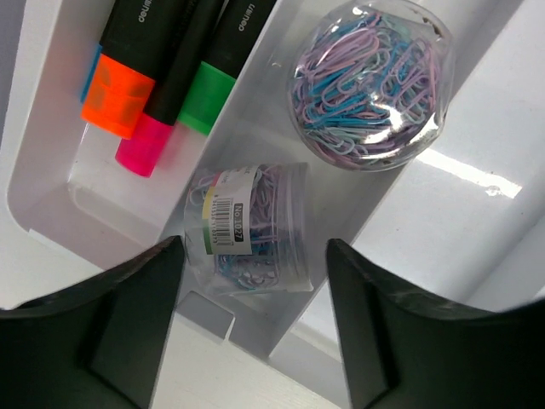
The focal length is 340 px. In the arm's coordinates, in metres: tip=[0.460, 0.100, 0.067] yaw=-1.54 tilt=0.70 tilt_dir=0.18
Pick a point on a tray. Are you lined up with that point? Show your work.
Tray: at (47, 183)
Going straight down, the gripper lands at: (254, 245)
Error right in the picture ≈ -0.124 m
Error up in the picture ≈ 0.022 m
Picture right, in the arm's axes = (cos(yaw), sin(yaw)) = (cos(-1.54), sin(-1.54)) = (0.031, -1.000)
Picture up, in the arm's axes = (-sin(yaw), cos(yaw)) = (1.000, 0.031)
Move = error right * picture right + error up * picture up = -0.124 * (0.031, -1.000) + 0.022 * (1.000, 0.031) = (0.018, 0.125) m
New position = tip + move = (0.460, 0.100) + (0.018, 0.125) = (0.478, 0.225) m
Distance to move = sqrt(0.018^2 + 0.125^2) = 0.126 m
Lined up (within 0.02 m)? 0.126 >= 0.02, so no
